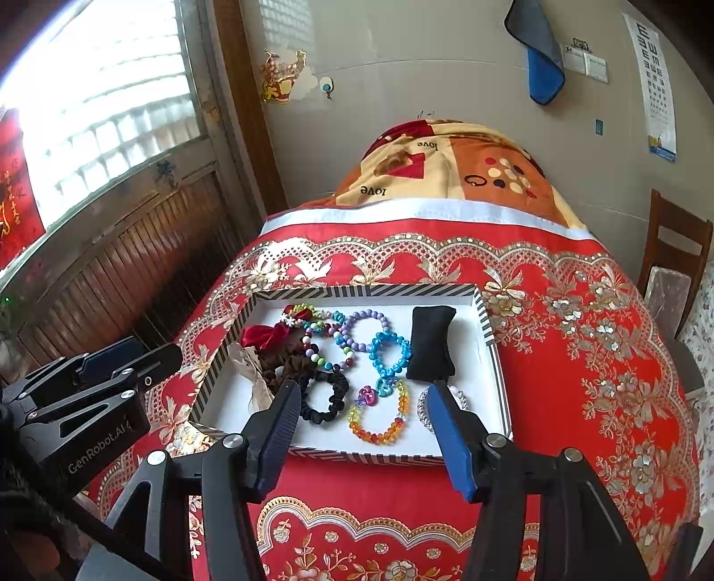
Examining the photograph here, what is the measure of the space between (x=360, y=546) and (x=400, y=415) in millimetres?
138

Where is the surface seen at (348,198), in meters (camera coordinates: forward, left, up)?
(0.528, 0.022, 0.244)

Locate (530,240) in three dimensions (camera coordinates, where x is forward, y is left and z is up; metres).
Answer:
(0.403, -0.300, 0.135)

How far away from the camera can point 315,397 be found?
0.977 feet

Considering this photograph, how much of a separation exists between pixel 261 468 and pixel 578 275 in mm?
519

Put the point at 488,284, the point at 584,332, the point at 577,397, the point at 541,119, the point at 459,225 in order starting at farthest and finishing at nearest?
the point at 541,119 → the point at 459,225 → the point at 488,284 → the point at 584,332 → the point at 577,397

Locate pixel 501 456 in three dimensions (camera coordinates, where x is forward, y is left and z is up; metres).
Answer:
(0.066, -0.042, -0.041)

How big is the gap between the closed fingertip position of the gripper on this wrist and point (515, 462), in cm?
8.0

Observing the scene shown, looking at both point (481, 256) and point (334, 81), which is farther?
point (334, 81)

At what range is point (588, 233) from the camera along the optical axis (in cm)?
39.4

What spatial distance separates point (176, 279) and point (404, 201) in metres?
0.530

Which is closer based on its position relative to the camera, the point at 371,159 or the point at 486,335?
the point at 486,335

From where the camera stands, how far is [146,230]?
1.413 feet

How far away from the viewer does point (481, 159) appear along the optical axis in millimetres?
533

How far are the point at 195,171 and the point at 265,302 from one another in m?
0.437

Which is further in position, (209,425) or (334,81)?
(334,81)

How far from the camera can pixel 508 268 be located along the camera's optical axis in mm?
400

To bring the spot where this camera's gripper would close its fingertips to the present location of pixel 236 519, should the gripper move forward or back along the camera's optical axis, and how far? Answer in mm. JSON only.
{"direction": "back", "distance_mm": 84}

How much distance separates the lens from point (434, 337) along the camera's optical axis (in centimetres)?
29.7

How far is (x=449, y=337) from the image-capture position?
331mm

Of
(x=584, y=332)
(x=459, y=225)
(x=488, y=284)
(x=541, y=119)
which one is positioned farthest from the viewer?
(x=541, y=119)

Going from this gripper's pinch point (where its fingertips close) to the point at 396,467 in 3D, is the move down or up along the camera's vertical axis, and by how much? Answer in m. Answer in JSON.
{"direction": "down", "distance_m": 0.103}

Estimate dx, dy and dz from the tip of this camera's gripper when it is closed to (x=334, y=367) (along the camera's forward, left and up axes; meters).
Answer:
(0.184, 0.030, -0.021)

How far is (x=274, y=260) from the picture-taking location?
510 mm

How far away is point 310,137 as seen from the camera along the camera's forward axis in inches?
27.54

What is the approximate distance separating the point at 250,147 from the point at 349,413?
78.6cm

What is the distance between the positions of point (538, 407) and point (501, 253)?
27.0cm
